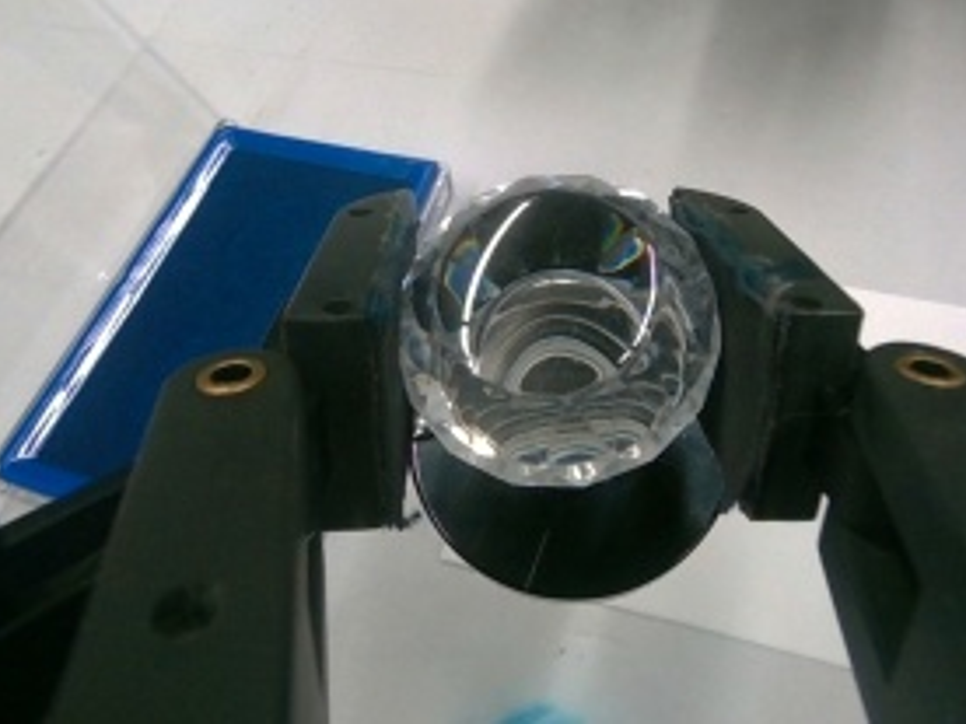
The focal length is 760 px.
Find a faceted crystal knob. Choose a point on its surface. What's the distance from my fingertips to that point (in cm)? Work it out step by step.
Where the fingertips would meet: at (538, 272), depth: about 10.8 cm
Faceted crystal knob: at (547, 313), depth: about 9.1 cm
Forward = object depth - fingertip depth = 9.1 - 10.8 = -1.7 cm
Right of the fingertips: about 0.0 cm
Down from the fingertips: about 0.6 cm
Straight-line distance = sqrt(forward^2 + right^2 + down^2) = sqrt((-1.7)^2 + 0.0^2 + 0.6^2) = 1.8 cm
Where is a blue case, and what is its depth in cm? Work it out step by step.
Pixel: (190, 306)
Opposite edges: (6, 446), (344, 147)
Apparent size = sqrt((344 - 6)^2 + (446 - 147)^2) = 451 px
Physical size: about 13.2 cm
Depth = focal length * physical size / apparent size = 760 * 13.2 / 451 = 22.2 cm
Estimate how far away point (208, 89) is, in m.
0.301
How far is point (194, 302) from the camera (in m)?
0.229
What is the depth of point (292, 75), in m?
0.299
